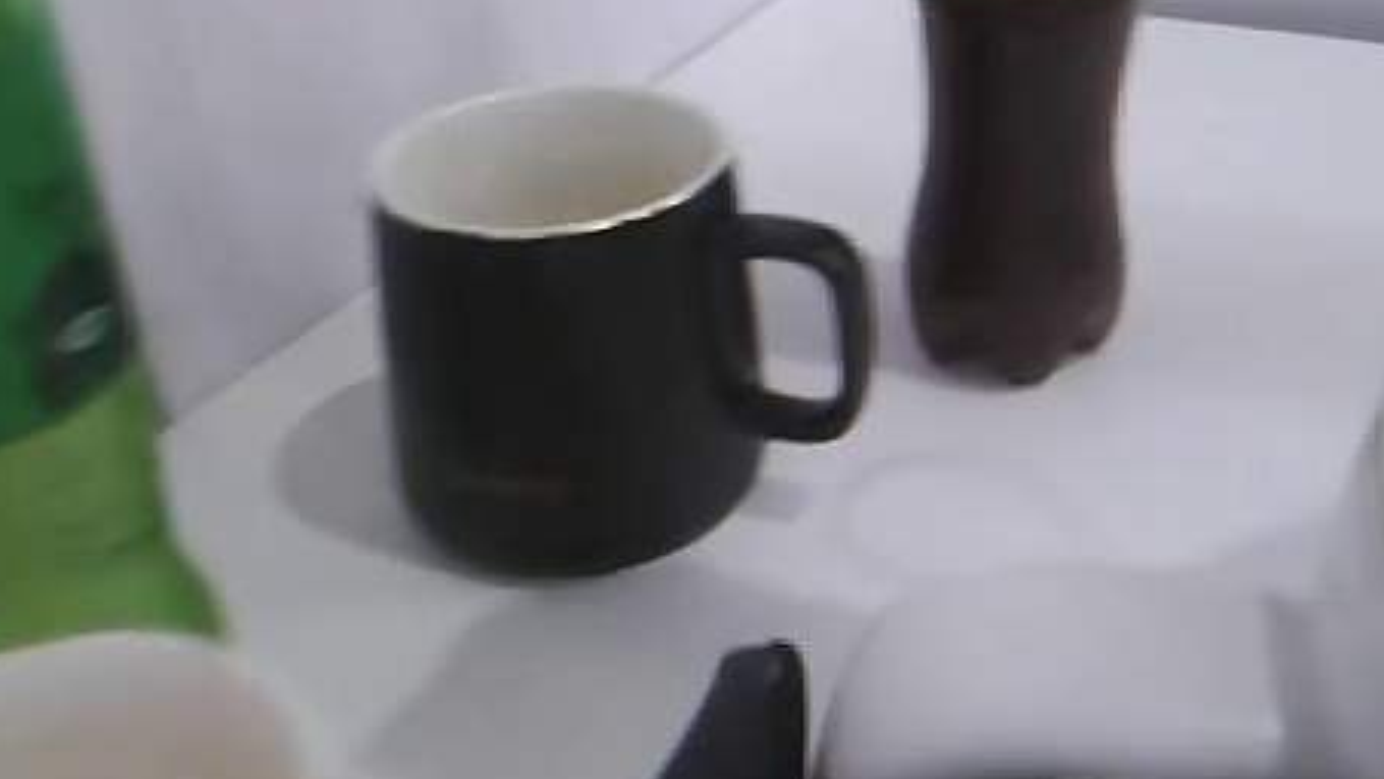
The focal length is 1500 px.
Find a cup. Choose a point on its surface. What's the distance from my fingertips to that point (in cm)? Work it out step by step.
Where the fingertips would meet: pixel (842, 752), depth ≈ 12.0 cm
Cup: pixel (585, 410), depth ≈ 32.3 cm
Forward = object depth − fingertip depth = 32.3 − 12.0 = 20.3 cm
Right of the fingertips ≈ -5.2 cm
Down from the fingertips ≈ -2.0 cm
Straight-line distance = √(forward² + right² + down²) = √(20.3² + (-5.2)² + (-2.0)²) = 21.1 cm
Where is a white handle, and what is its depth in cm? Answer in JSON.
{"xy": [1067, 676], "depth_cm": 8.8}
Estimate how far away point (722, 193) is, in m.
0.332
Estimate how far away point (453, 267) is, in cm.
31.0
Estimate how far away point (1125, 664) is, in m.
0.088
